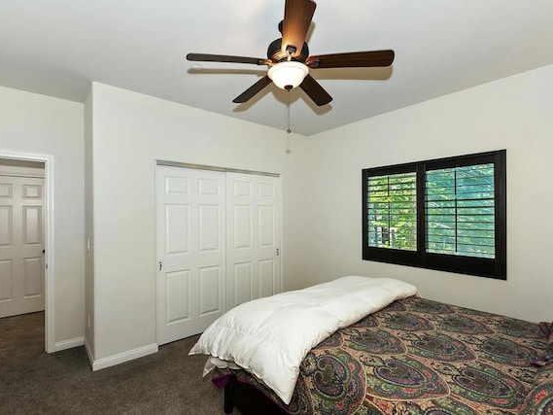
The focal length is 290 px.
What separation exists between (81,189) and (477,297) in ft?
13.9

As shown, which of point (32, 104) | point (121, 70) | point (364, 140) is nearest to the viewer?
point (121, 70)

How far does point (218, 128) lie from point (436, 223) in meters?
2.68

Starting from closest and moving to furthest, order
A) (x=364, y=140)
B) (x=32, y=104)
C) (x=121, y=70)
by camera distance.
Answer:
1. (x=121, y=70)
2. (x=32, y=104)
3. (x=364, y=140)

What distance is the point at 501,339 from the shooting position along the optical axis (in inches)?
68.4

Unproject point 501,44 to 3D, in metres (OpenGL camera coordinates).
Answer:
(1.64, 1.19, -2.12)

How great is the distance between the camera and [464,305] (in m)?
2.88

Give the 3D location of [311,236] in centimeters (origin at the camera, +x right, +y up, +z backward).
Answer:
(53, -44, -438)

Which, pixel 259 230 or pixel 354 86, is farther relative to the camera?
pixel 259 230

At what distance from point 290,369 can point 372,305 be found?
2.91ft

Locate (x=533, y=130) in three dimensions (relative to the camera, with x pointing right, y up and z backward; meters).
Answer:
(2.19, 0.65, -2.49)

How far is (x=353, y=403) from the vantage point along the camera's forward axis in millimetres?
1280

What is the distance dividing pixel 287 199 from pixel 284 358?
2864 mm

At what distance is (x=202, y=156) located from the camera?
337 cm

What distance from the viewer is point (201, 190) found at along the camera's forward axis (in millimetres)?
3435

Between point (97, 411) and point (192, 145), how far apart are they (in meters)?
2.53

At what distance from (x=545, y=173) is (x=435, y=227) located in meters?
0.98

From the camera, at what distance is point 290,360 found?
149 centimetres

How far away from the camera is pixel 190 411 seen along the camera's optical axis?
2072 millimetres

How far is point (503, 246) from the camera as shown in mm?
2609

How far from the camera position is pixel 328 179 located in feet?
13.6

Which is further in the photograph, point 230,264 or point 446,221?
point 230,264

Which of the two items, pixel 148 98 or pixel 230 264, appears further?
pixel 230 264
